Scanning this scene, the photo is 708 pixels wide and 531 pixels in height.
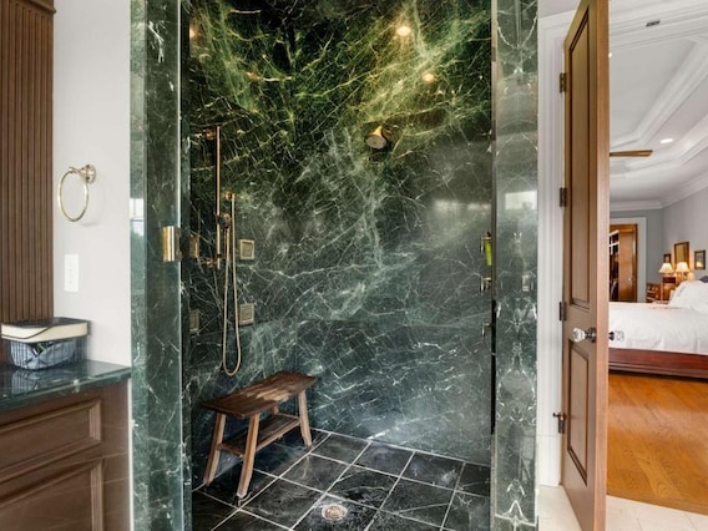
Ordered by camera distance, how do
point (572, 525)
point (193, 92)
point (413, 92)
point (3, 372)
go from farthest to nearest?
point (413, 92)
point (193, 92)
point (572, 525)
point (3, 372)

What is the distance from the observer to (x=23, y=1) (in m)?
1.38

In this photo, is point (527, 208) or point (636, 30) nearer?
point (527, 208)

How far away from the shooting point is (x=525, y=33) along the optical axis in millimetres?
1227

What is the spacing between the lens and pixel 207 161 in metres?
2.16

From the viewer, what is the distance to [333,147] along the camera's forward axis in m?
2.71

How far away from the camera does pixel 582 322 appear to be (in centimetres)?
165

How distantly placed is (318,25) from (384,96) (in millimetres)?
770

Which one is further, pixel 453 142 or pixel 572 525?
pixel 453 142

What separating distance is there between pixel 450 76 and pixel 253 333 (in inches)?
83.2

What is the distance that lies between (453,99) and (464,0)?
1.99ft

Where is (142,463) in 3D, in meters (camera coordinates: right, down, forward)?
(-0.68, 0.64, 1.22)

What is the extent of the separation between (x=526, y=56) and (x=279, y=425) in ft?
7.70

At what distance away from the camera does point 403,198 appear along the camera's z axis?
8.27ft

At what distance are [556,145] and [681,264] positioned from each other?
6.52 metres

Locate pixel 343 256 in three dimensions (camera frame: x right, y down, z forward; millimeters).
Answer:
(-74, -68, 2712)

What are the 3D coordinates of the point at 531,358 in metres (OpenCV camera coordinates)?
(0.60, 0.31, 1.24)

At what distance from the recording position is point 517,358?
1.25 meters

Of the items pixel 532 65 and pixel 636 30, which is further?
pixel 636 30

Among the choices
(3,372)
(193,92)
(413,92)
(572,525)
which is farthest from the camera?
(413,92)

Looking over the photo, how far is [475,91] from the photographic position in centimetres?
229

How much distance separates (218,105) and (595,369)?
239 centimetres

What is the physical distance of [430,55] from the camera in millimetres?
2426
